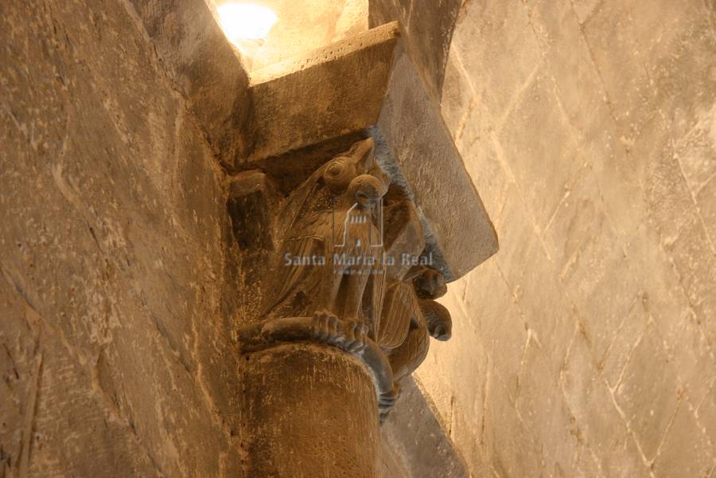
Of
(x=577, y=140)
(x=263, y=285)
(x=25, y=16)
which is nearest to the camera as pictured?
(x=25, y=16)

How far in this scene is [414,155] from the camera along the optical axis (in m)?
2.69

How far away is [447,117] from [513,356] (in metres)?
0.82

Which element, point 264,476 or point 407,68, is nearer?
point 264,476

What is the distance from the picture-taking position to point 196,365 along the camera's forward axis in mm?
2236

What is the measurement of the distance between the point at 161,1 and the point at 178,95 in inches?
7.8

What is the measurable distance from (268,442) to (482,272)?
1689mm

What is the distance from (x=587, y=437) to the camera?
4.24m

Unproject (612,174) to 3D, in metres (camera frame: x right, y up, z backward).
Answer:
(0.95, 0.24, -4.46)

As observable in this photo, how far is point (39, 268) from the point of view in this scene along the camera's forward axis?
73.2 inches

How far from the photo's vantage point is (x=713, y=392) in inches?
202

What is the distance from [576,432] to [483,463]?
0.71m

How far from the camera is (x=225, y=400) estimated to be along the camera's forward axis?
229 cm

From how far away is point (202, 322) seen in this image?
2.32 m

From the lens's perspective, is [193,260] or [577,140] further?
[577,140]

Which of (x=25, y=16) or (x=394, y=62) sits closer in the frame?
(x=25, y=16)

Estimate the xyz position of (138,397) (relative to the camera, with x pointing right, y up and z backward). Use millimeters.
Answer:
(-368, -265, -1985)

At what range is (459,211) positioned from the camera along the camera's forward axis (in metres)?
2.88

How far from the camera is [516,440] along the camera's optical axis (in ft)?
12.5

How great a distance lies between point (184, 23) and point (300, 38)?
1.31 feet

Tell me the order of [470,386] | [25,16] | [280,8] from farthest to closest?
[470,386] > [280,8] > [25,16]

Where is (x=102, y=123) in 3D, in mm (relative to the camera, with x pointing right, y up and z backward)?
(-467, 211, -2166)

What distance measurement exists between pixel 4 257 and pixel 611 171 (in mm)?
3067
